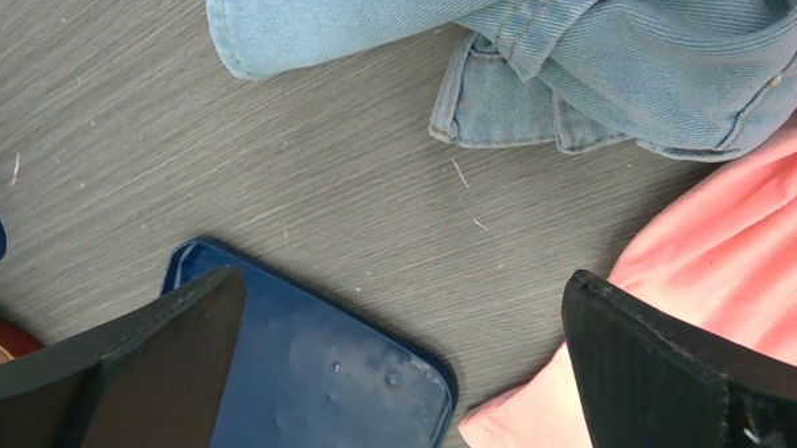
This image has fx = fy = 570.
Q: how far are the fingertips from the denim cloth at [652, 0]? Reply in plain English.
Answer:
Measured at the fingertips, my distance to the denim cloth is 109 mm.
